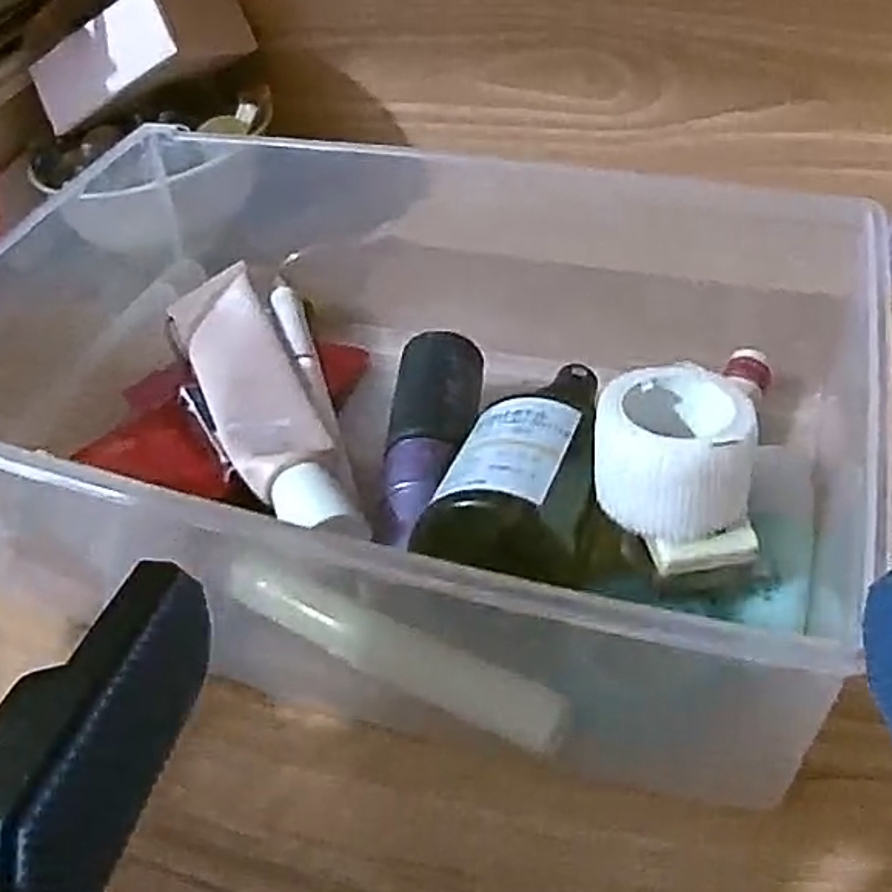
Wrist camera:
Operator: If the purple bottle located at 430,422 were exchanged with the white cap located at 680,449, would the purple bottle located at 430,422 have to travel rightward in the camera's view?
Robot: yes
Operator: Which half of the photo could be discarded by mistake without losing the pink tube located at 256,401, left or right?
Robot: right
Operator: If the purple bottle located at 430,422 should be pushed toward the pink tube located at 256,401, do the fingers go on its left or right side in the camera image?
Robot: right
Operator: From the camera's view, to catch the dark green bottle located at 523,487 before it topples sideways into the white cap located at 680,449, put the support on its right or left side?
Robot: right
